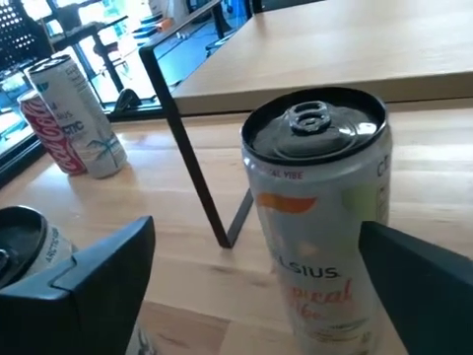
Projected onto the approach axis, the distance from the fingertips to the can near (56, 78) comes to 0.281 meters.
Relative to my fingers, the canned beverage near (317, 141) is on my right.
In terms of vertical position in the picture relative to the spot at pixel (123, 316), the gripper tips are further up.
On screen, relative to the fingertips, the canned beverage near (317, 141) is higher.
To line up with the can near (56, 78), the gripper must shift left.
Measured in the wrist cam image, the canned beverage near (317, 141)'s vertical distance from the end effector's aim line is 0.027 meters up.
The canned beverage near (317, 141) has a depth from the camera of 0.116 meters.
